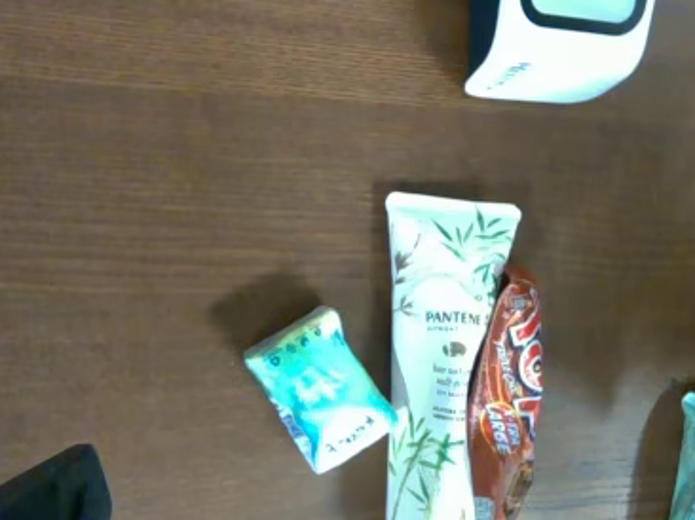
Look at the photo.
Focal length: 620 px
(1) Teleop check — nudging the hand 10 centimetres forward, would it still be short of the tube?
[A] No
[B] Yes
Solution: [B] Yes
(2) Tell me the along-axis distance from the gripper's tips to the green packet at (x=335, y=410).
[A] 17 centimetres
[B] 28 centimetres
[C] 44 centimetres
[D] 69 centimetres
Solution: [A] 17 centimetres
(3) Is the green packet at (x=335, y=410) leftward or rightward of the gripper?
[A] left
[B] right
Solution: [A] left
(4) what sideways move puts the gripper in line with the tube (centimeters)?
Solution: 2 centimetres to the right.
